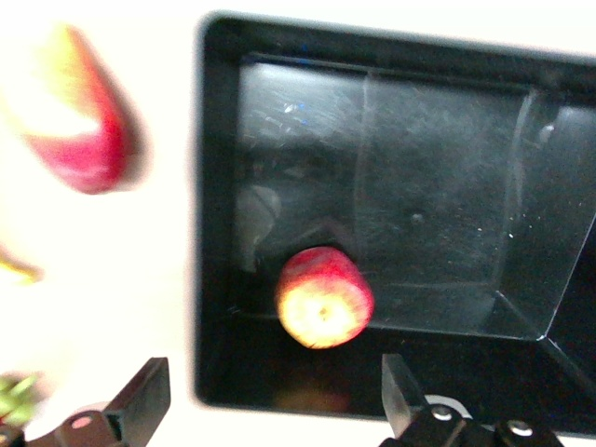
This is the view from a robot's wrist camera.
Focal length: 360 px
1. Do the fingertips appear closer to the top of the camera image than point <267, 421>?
yes
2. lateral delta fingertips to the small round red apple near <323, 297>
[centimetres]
right: 2.6
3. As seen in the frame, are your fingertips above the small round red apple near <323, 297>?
no
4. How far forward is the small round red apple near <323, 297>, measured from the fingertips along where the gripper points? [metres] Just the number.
0.086
